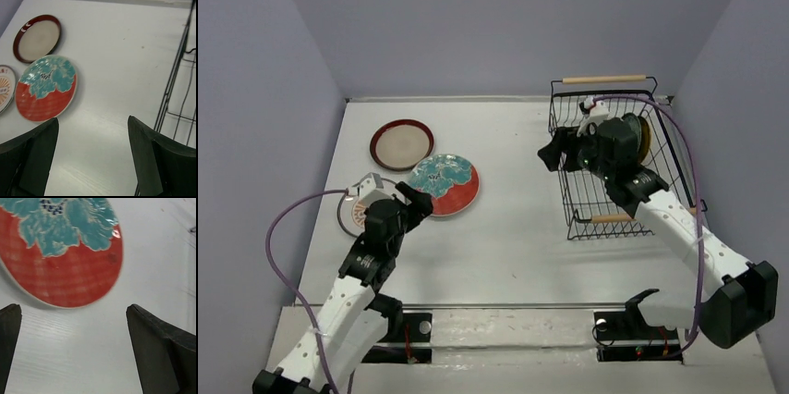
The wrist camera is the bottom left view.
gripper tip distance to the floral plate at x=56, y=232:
189 mm.
